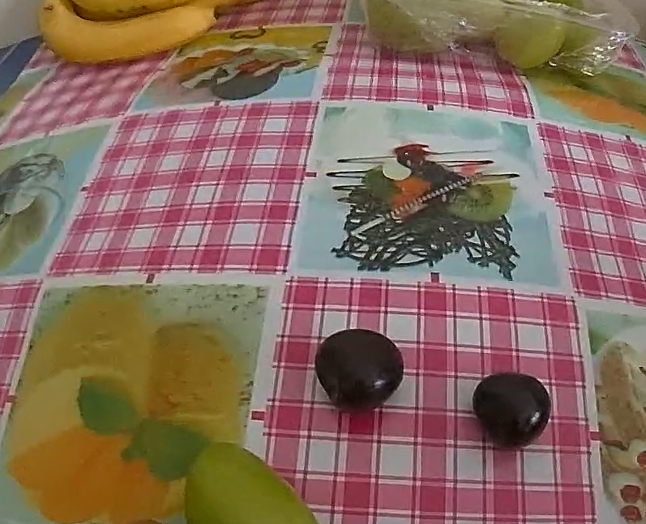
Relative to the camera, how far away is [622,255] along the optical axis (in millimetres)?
208

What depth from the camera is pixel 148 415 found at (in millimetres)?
174

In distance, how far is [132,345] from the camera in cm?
19.3

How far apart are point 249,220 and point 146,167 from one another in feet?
0.259

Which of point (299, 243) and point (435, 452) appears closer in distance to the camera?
point (435, 452)

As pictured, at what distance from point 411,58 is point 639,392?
0.244 metres

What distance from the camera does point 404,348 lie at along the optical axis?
183 mm

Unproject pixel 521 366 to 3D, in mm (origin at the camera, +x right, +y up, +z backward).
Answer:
(75, -37, -175)

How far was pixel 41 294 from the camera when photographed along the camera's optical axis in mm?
214

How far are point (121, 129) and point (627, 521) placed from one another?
1.068ft

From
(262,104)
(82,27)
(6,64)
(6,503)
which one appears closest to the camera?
(6,503)

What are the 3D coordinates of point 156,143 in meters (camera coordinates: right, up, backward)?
(-0.094, 0.072, -0.271)

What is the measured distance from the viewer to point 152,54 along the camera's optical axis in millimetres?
353

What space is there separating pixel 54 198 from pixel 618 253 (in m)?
0.296

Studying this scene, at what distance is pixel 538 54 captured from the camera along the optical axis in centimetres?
28.6

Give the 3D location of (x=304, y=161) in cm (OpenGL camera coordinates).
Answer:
(-1.0, 5.1, -24.9)

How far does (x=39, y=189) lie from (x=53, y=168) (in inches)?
0.67

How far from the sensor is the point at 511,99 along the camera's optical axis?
0.907 ft

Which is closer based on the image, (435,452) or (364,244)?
(435,452)

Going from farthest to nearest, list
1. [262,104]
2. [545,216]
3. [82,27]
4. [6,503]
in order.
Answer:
[82,27]
[262,104]
[545,216]
[6,503]

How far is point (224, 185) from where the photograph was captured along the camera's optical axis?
243 millimetres

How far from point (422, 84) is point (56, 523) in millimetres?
291

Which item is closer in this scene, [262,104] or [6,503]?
[6,503]
